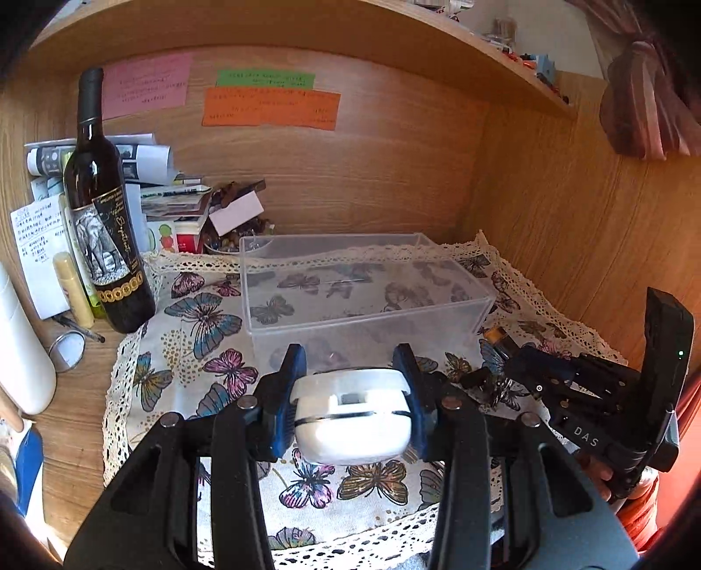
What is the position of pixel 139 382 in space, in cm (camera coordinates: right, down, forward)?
(-20.1, 9.4, 18.4)

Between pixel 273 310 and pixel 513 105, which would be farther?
pixel 513 105

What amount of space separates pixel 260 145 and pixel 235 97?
0.089 meters

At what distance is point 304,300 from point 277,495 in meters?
0.231

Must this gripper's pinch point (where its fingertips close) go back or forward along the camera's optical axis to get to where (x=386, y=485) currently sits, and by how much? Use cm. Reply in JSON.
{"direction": "forward", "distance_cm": 3.1}

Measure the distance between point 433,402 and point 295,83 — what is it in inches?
16.58

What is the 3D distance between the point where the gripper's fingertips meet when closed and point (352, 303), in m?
0.213

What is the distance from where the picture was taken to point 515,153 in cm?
39.3

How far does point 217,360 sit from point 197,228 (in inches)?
6.47

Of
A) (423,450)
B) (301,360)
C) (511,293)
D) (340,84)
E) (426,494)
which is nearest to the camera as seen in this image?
(423,450)

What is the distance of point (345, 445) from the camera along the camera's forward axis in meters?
0.070

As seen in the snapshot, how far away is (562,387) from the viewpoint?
0.138m

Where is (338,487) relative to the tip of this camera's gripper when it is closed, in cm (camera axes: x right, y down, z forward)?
(-0.9, 11.5, 2.5)

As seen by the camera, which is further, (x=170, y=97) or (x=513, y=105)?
(x=513, y=105)

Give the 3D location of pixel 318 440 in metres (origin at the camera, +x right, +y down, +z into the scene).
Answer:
(-0.010, 0.048, 0.071)

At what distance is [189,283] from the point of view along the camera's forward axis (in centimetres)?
29.6

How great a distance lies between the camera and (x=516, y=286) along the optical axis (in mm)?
432

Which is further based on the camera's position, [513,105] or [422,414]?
[513,105]

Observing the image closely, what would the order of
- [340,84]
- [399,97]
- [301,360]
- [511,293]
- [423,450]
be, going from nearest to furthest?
1. [423,450]
2. [301,360]
3. [340,84]
4. [399,97]
5. [511,293]

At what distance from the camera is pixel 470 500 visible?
0.039 metres

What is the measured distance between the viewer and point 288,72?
0.971 ft

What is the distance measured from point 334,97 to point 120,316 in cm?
41.8

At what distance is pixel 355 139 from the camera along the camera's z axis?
40.0cm

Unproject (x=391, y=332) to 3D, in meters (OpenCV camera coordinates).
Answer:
(0.036, 0.044, 0.234)

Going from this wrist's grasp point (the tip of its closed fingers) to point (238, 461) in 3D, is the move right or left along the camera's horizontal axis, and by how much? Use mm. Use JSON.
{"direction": "left", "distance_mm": 26}

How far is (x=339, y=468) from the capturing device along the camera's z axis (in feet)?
0.557

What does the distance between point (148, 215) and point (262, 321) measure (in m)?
0.186
